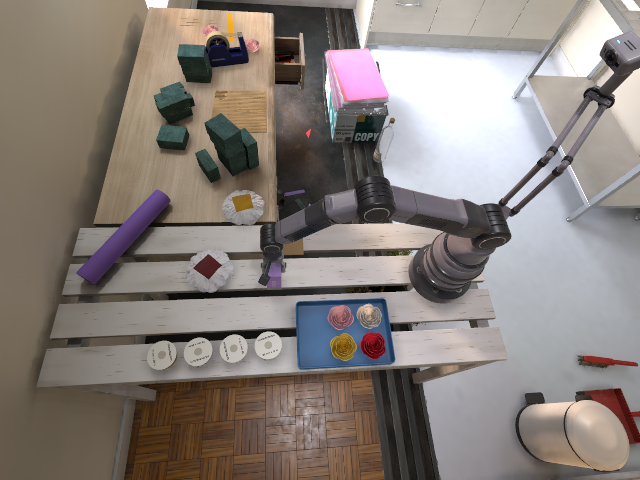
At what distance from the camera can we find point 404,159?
2444 mm

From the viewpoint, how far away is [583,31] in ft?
9.27

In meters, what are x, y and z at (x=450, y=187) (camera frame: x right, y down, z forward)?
(0.874, -0.352, 2.366)

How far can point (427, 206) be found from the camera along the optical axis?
78.7 centimetres

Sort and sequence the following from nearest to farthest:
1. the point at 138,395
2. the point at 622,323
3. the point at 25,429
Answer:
the point at 25,429 < the point at 138,395 < the point at 622,323

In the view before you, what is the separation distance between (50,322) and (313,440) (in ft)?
3.84

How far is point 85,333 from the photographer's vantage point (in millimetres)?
1039

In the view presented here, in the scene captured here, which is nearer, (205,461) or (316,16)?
(205,461)

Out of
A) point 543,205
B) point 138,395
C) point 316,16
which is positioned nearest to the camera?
point 138,395

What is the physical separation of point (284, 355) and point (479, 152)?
2168 mm

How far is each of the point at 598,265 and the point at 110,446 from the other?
2.76 meters

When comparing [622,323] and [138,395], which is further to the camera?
[622,323]

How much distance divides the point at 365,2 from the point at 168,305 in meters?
2.89

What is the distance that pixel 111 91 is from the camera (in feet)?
4.85

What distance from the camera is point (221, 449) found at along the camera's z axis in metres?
1.57

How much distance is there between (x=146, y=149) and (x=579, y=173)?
2494mm

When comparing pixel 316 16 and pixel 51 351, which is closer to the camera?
pixel 51 351

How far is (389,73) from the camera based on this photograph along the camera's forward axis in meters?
2.85

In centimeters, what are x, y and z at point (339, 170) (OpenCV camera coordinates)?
(13.0, -46.2, 234.9)

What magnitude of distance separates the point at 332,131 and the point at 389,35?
3.881 feet

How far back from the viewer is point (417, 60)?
9.694 feet

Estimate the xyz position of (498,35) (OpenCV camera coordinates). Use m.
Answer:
(1.482, -1.698, 2.932)

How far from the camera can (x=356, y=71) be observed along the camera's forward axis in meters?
2.28
